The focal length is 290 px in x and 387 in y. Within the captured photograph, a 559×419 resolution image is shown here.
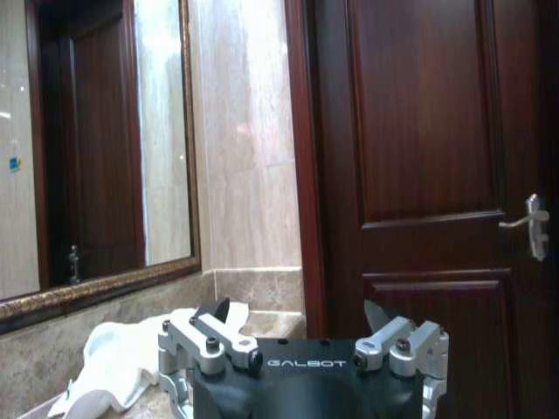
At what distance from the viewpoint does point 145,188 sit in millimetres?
1265

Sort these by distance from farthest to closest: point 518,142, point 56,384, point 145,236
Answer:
point 145,236, point 518,142, point 56,384

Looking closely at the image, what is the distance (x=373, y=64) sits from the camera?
3.315 feet

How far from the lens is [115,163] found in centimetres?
148.6

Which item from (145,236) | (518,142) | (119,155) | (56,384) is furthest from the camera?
(119,155)

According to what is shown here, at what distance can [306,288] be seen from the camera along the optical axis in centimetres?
98.1

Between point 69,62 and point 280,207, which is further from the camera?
point 69,62

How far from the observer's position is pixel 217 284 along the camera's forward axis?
111.9 cm

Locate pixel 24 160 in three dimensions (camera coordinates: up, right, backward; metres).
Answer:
(0.216, -1.426, -1.564)

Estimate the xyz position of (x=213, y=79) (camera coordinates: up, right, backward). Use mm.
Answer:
(404, -281, -1153)

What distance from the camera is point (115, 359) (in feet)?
1.860

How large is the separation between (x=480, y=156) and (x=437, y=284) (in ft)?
1.092

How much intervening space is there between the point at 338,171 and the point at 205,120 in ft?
1.834

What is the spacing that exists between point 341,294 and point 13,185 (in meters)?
1.854

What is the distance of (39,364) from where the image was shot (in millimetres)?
576

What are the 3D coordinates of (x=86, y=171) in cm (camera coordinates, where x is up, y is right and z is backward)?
(17.0, -108.9, -157.0)

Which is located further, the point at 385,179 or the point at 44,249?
the point at 44,249

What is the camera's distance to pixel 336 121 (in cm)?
105.9

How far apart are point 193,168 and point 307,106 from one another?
44.2 centimetres

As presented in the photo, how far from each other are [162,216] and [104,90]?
72.9cm

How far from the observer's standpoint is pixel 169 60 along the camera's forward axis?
1.236 metres

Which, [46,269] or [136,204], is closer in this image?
[136,204]

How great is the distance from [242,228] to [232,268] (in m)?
0.126
